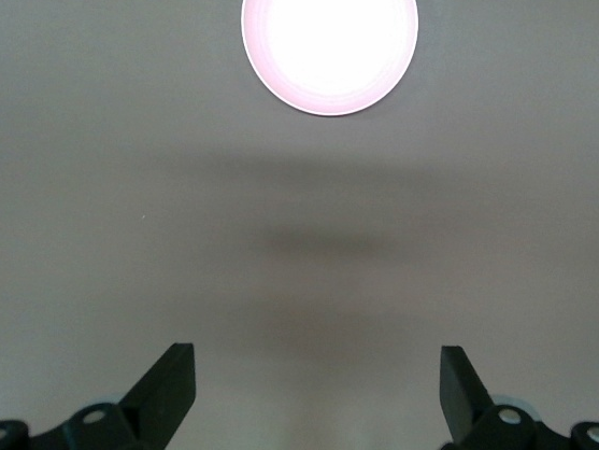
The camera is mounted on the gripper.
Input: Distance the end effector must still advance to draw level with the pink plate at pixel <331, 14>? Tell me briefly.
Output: 13.3 inches or so.
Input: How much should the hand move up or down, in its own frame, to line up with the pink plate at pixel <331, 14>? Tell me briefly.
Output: Roughly 9.6 inches up.
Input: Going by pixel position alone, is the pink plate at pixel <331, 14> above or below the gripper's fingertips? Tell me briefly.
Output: In the picture, the pink plate at pixel <331, 14> is above the gripper's fingertips.
